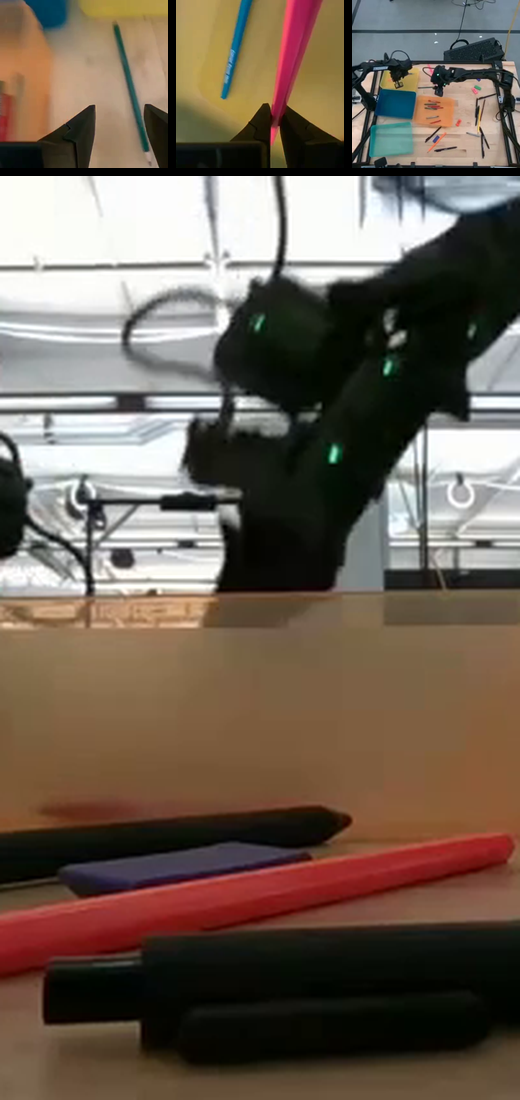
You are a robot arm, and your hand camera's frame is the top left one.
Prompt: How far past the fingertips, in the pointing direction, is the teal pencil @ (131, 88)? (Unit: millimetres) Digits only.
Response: 74

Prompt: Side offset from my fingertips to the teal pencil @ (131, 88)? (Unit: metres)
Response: right: 0.022

